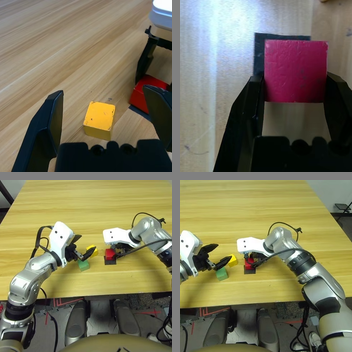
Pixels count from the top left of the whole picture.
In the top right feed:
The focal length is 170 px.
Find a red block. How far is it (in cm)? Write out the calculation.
Location: (295, 71)
Opposite edges: (264, 70), (326, 72)
Span in pixels = √((326 - 264)² + (72 - 70)²) = 62 px
Real span ≈ 4.1 cm
Depth = focal length × real span / span in pixels = 170 × 4.1 / 62 = 11.2 cm
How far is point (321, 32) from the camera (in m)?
0.143
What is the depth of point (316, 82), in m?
0.112
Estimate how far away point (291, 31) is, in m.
0.143
